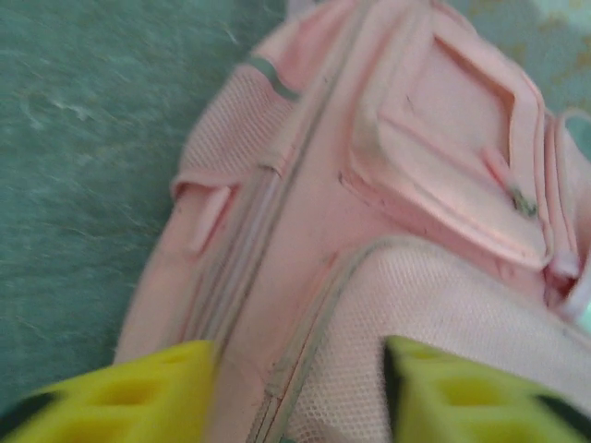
Can you tell if the bag at [407, 185] is more than 300 mm away from the camera?
no
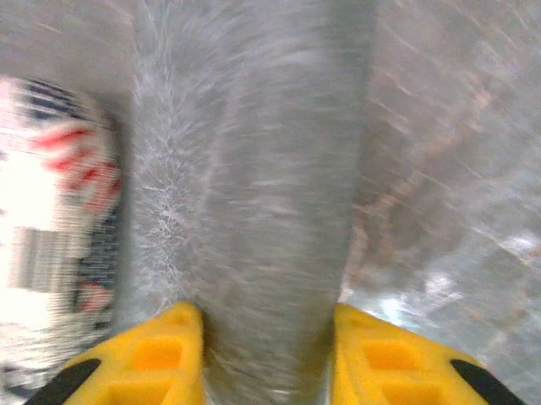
Can you tell if the grey felt pouch at [254, 194] is more than 50 mm away from the camera?
yes
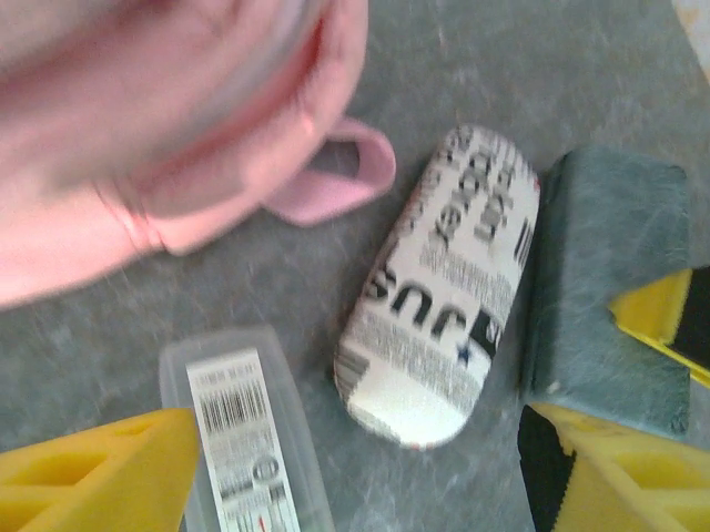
Can you tell if the newsprint-patterned case at [444, 288] is more than 98 mm away from the camera?
yes
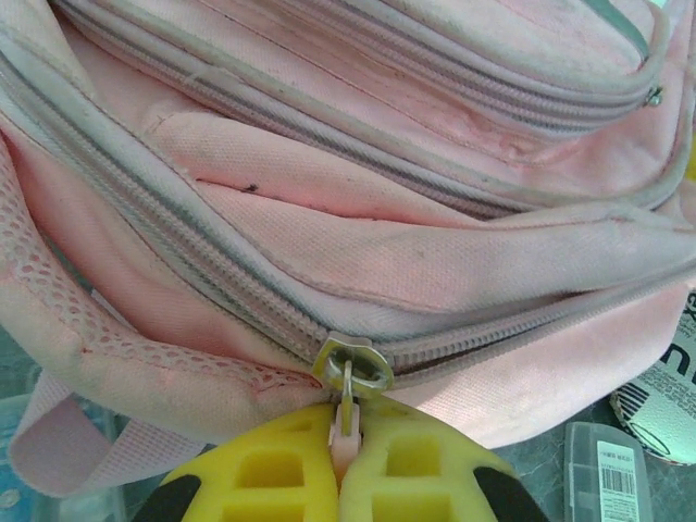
Can you tell if point [299, 463] is more than 90 mm away from the camera?
no
